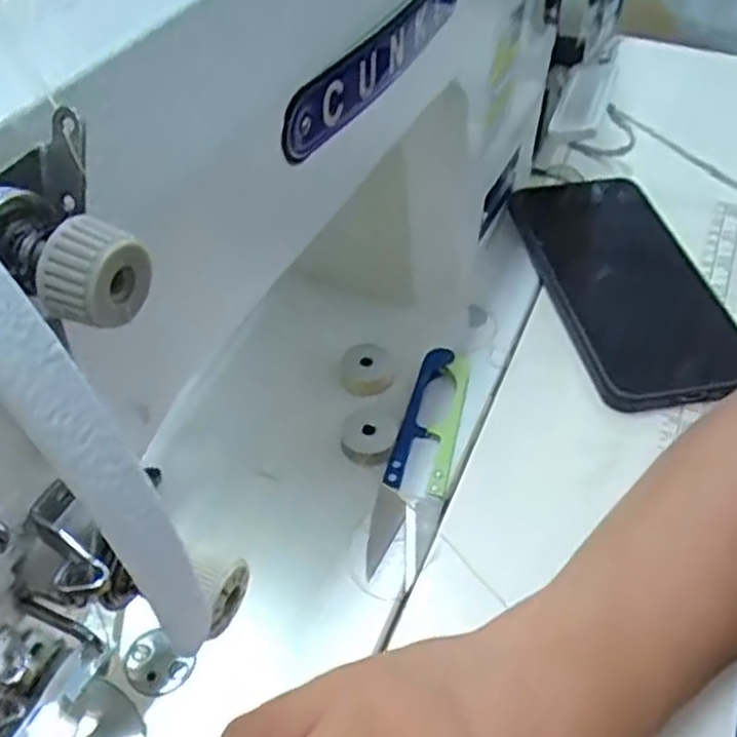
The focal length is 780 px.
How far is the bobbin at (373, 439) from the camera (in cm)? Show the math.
Endpoints: (368, 407), (368, 465)
True span ≈ 2.6 cm
Apparent span = 465 − 407 = 58 px
Depth = focal length × true span / apparent span = 780 × 2.6 / 58 = 35.0 cm
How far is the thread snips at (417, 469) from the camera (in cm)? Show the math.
Endpoints: (448, 348), (371, 581)
True span ≈ 10.7 cm
Apparent span = √((448 − 371)² + (581 − 348)²) = 245 px
Depth = focal length × true span / apparent span = 780 × 10.7 / 245 = 34.1 cm
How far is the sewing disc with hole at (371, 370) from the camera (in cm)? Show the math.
Endpoints: (340, 370), (395, 370)
True span ≈ 2.6 cm
Apparent span = 395 − 340 = 55 px
Depth = focal length × true span / apparent span = 780 × 2.6 / 55 = 36.9 cm
